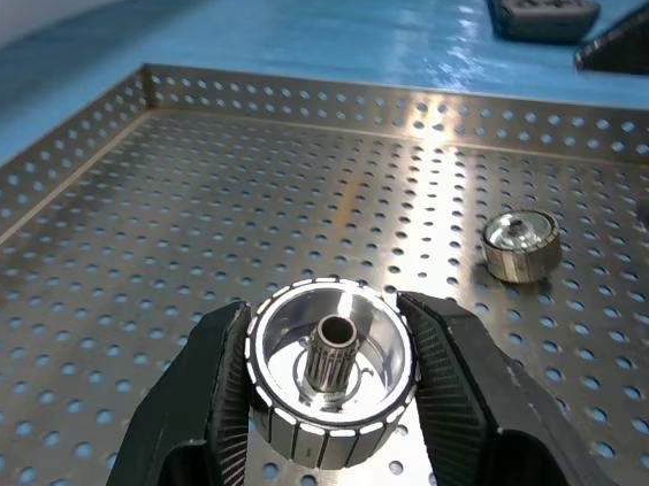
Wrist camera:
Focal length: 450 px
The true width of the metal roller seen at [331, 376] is 0.03m.
